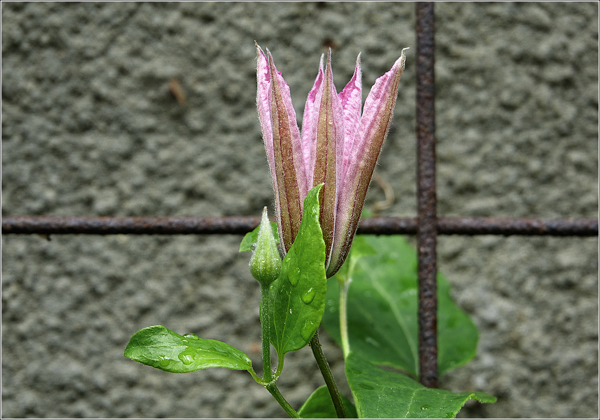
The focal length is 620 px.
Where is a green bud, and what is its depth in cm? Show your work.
Pixel: (265, 255)
Opposite edges: (265, 207), (266, 286)
Size in the image = √((266 - 265)² + (286 - 207)²) = 79 px
Physical size ≈ 2.0 cm
Distance = focal length · physical size / size in the image = 620 · 2.0 / 79 = 15.7 cm
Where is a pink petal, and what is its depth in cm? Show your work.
Pixel: (365, 160)
Opposite edges: (329, 275), (404, 48)
Size in the image = √((404 - 329)² + (275 - 48)²) = 239 px
Physical size ≈ 6.4 cm
Distance = focal length · physical size / size in the image = 620 · 6.4 / 239 = 16.6 cm
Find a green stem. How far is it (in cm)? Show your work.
Pixel: (265, 335)
Opposite edges: (264, 287), (268, 382)
Size in the image = √((268 - 264)² + (382 - 287)²) = 95 px
Physical size ≈ 2.4 cm
Distance = focal length · physical size / size in the image = 620 · 2.4 / 95 = 15.7 cm
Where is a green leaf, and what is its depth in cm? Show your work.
Pixel: (300, 285)
Opposite edges: (280, 358), (319, 185)
Size in the image = √((319 - 280)² + (358 - 185)²) = 177 px
Physical size ≈ 4.3 cm
Distance = focal length · physical size / size in the image = 620 · 4.3 / 177 = 15.1 cm
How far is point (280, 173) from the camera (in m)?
0.165
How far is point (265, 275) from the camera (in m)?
0.152
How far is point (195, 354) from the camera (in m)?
0.155
